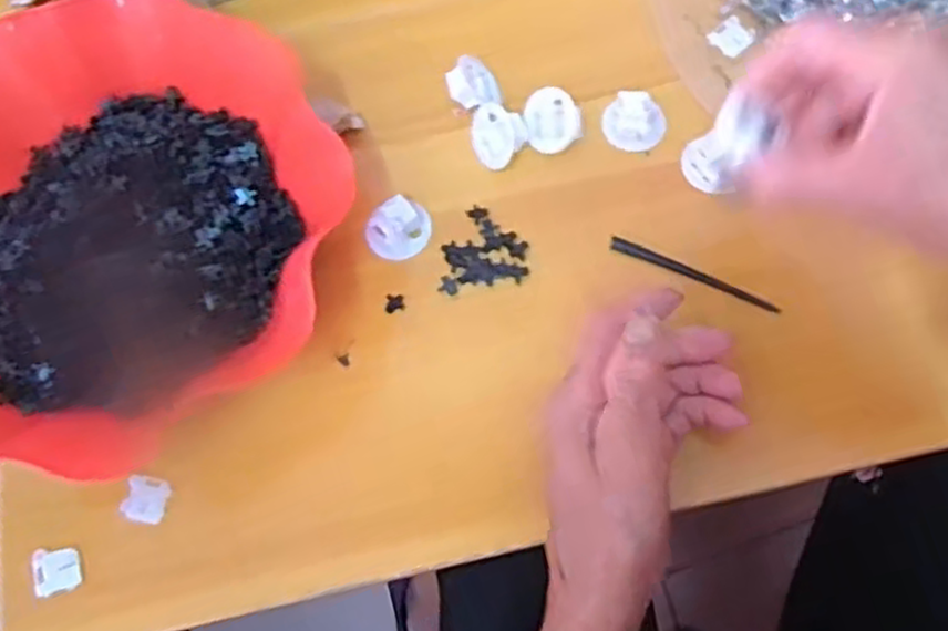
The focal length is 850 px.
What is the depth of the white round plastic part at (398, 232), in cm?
43.5
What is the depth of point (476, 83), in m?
0.452
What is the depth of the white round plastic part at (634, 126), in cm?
45.7
